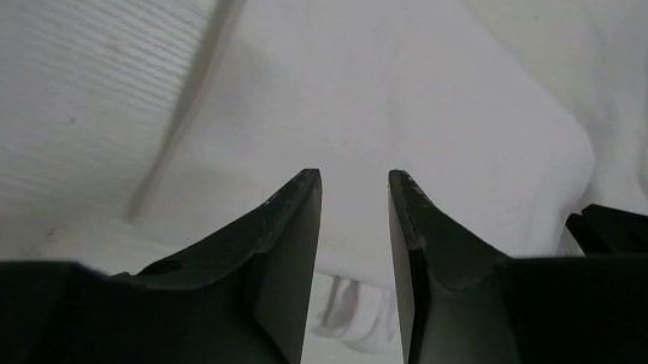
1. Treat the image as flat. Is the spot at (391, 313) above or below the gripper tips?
below
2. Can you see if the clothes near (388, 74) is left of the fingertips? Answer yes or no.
no
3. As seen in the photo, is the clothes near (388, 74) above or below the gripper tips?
above
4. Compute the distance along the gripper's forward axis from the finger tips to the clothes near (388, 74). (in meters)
0.090 meters
